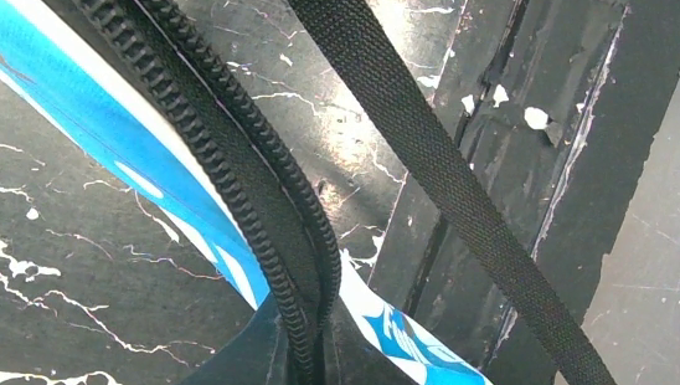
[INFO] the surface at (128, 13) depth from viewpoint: 3.4 inches
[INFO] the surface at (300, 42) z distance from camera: 12.2 inches
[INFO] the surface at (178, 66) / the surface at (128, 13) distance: 0.4 inches
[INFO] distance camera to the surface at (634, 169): 14.4 inches
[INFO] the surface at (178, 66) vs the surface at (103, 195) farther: The surface at (103, 195)
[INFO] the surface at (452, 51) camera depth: 13.1 inches
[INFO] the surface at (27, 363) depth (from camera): 11.4 inches
